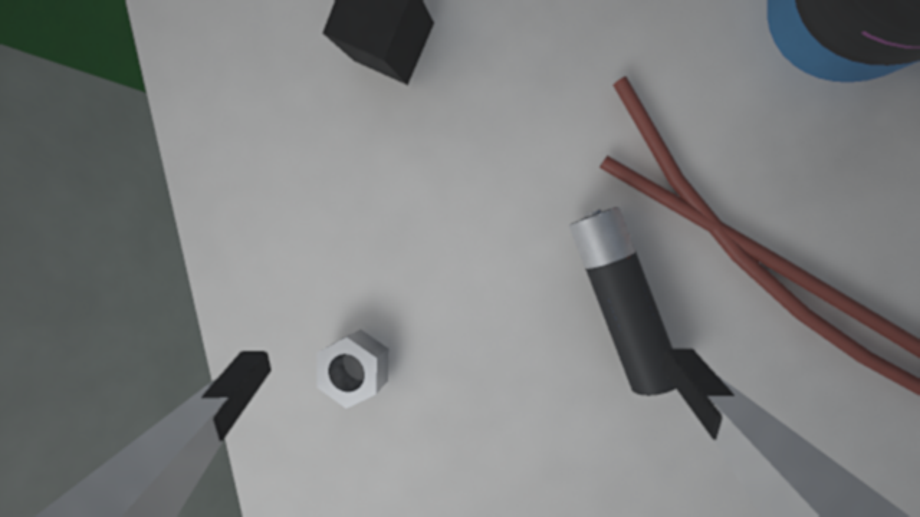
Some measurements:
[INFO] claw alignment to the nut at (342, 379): 5.2 centimeters to the left, 4.7 centimeters down
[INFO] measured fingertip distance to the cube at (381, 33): 11.1 centimeters
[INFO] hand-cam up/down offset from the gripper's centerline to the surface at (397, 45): 8.2 centimeters up
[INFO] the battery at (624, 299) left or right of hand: Right
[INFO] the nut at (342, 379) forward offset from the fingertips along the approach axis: 5.0 centimeters
